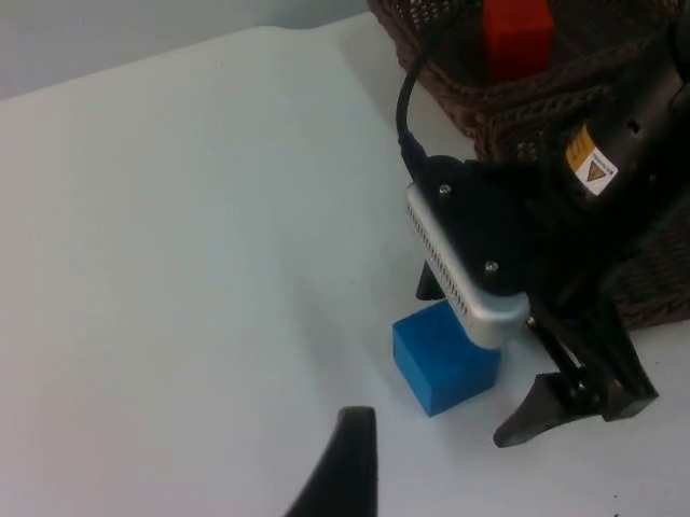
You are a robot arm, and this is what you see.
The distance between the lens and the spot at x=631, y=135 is 256 millimeters.
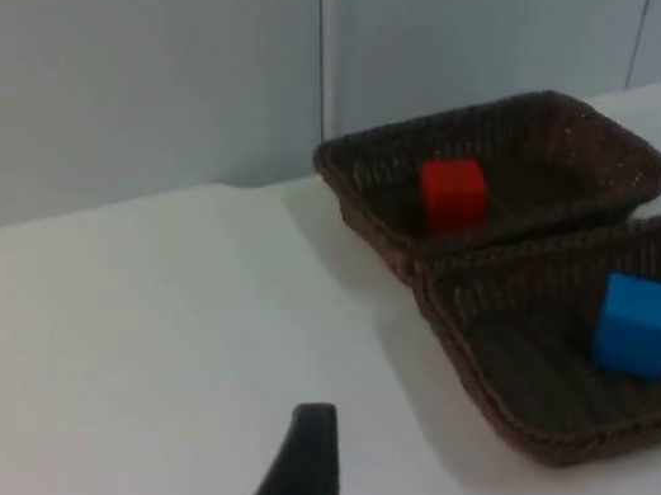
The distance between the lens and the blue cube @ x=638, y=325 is 551 millimeters.
